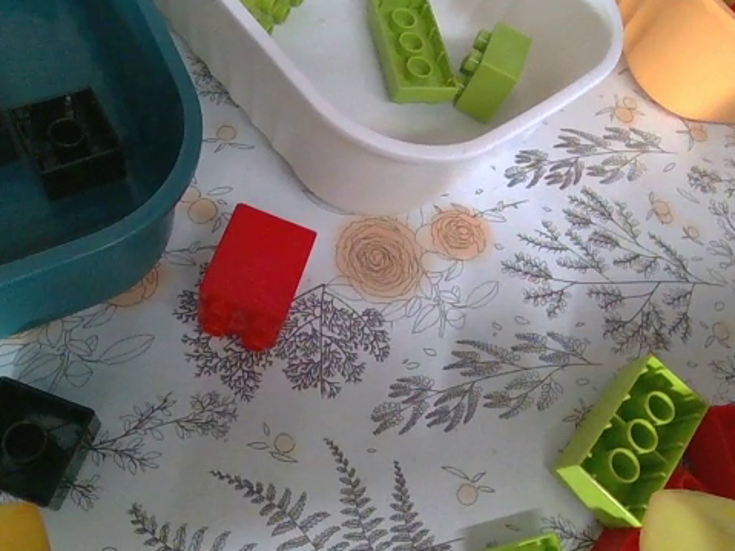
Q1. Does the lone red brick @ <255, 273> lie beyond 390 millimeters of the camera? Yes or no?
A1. No.

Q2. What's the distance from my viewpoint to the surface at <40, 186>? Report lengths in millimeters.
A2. 230 millimeters.

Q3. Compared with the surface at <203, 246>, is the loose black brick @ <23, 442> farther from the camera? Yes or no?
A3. No.

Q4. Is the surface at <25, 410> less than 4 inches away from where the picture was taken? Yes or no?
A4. No.

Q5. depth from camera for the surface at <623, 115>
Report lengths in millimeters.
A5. 346 millimeters.

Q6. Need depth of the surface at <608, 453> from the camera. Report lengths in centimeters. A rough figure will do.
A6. 23 centimeters.

